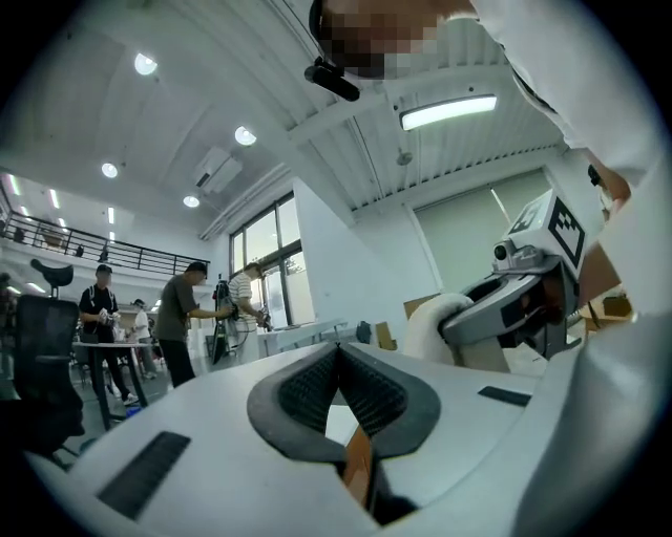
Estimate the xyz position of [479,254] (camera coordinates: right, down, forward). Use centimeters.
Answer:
(251.6, -23.6, 222.1)

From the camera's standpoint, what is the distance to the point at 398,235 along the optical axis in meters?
2.709

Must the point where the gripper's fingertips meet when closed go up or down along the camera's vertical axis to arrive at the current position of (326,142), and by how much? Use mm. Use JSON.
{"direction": "up", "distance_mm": 1583}

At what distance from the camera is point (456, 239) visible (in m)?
2.409

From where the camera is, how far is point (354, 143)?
1.740 metres

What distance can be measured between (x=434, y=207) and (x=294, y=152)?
2568 millimetres

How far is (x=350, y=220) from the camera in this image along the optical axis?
304.2 cm

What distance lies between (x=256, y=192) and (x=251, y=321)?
383.9cm

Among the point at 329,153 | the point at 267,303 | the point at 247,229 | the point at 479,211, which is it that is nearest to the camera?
the point at 329,153

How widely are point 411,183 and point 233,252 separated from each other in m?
5.553

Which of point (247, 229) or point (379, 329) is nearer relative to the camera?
point (379, 329)

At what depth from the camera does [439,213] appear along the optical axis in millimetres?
2564

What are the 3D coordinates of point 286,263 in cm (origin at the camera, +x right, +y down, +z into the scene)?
(-126.8, -10.3, 398.7)

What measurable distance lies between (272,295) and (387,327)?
3.039 metres

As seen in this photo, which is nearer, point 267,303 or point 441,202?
point 441,202

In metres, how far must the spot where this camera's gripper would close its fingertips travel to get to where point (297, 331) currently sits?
1.788

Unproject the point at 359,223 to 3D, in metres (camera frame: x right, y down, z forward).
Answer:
(0.469, -0.853, 2.999)

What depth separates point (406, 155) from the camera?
2.139m

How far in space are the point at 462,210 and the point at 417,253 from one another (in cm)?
125.8

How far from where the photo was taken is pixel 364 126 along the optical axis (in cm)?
152.3

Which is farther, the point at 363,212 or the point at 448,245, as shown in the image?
the point at 363,212

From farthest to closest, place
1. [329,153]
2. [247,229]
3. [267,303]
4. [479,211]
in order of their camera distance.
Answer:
[247,229] > [267,303] > [479,211] > [329,153]

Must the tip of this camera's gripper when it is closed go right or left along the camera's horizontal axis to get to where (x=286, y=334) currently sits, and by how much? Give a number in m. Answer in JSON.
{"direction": "left", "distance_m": 0.533}

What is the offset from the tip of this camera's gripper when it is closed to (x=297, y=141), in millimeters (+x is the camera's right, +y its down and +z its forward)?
(-428, -1470, 1362)

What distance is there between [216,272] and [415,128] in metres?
6.694

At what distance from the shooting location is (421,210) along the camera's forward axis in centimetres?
269.8

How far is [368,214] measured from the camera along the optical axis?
2.949 m
